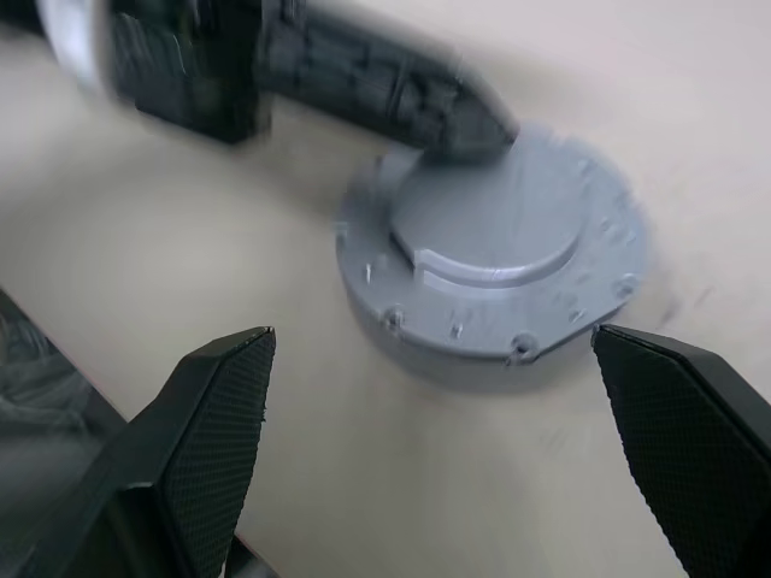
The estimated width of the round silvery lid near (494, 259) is 9.1 cm.
